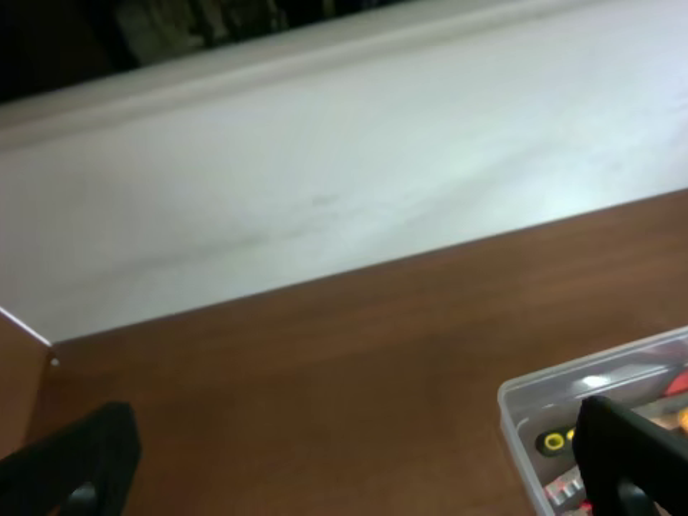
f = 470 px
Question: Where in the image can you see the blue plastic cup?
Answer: Not in frame

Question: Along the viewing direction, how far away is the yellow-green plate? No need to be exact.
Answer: No yellow-green plate in this image

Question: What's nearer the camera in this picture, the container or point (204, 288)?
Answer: The container

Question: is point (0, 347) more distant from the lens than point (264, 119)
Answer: Yes

